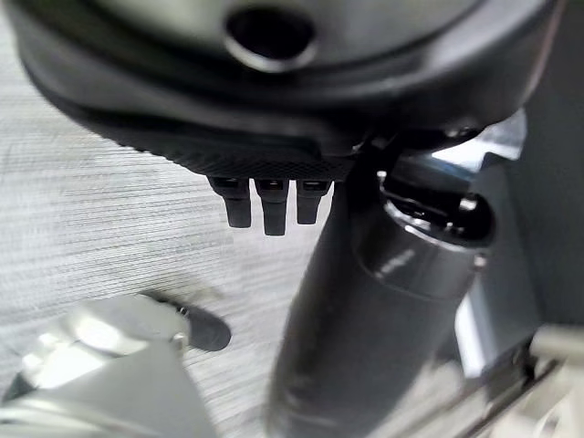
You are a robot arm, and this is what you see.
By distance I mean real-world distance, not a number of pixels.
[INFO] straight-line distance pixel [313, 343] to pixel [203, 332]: 53.3 cm.
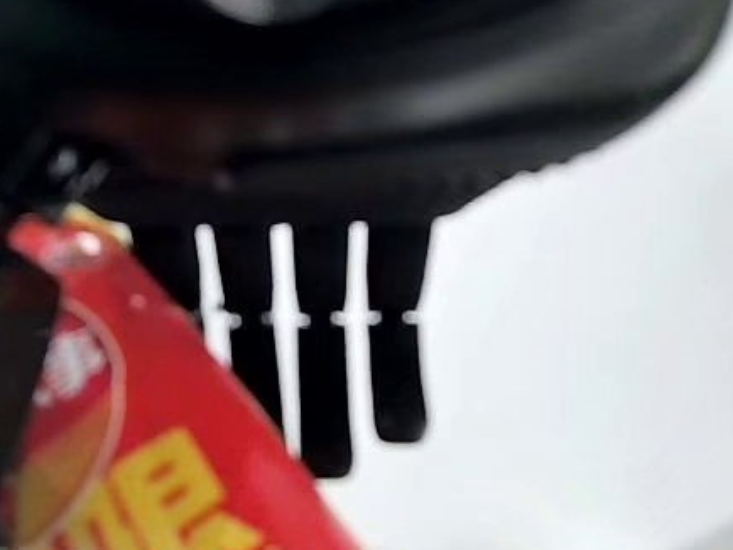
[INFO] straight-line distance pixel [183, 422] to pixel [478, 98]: 6.6 cm.
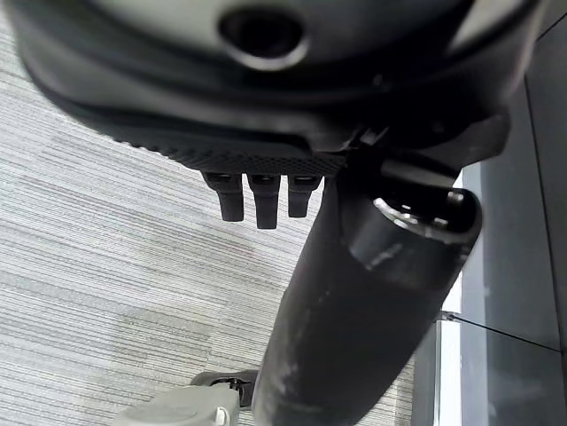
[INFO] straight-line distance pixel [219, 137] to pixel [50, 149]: 70.2 cm.
